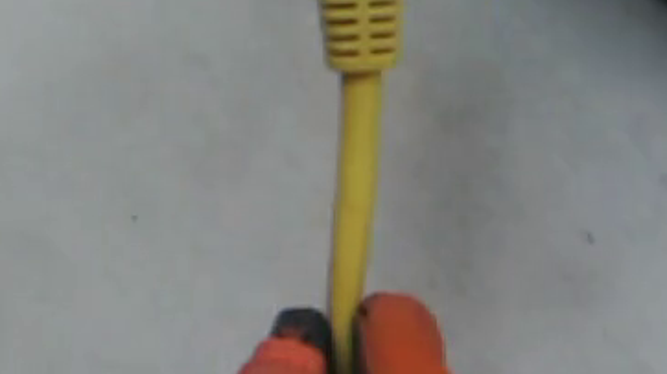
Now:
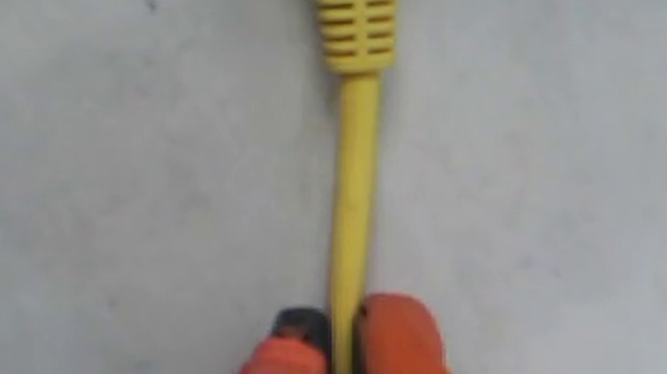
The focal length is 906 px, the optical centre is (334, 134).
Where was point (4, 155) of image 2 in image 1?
[496, 345]
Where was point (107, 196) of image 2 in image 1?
[565, 365]
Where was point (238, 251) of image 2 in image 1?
out of view
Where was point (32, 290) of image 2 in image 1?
out of view
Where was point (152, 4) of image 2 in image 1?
[577, 232]
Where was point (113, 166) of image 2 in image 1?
[566, 345]
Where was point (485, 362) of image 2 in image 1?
out of view
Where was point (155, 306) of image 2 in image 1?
out of view
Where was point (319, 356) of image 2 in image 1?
on the gripper
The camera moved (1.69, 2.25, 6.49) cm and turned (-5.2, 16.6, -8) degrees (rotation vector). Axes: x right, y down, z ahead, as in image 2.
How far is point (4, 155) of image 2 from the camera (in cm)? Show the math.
Same point in image 1: (496, 345)
Lens distortion: small
With the camera's turn undone = (496, 345) rotated by (5.2, -16.6, 8) degrees = (207, 261)
Parallax in x = 207 − 4 = 203 px
Pixels from centre = 207 − 334 = -127 px
Depth = (focal length × move right − pixels from centre × move ahead) / parallax = (906 × 1.69 − (-127) × 6.49) / 203 = (1531.14 − (-824.23)) / 203 = 2355.37 / 203 = 11.6 cm
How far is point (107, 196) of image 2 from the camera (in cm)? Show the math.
Same point in image 1: (565, 365)
Lens distortion: small
With the camera's turn undone = (565, 365) rotated by (5.2, -16.6, 8) degrees = (270, 285)
Parallax in x = 270 − 107 = 163 px
Pixels from centre = 270 − 334 = -64 px
Depth = (focal length × move right − pixels from centre × move ahead) / parallax = (906 × 1.69 − (-64) × 6.49) / 163 = (1531.14 − (-415.36)) / 163 = 1946.5 / 163 = 11.9 cm
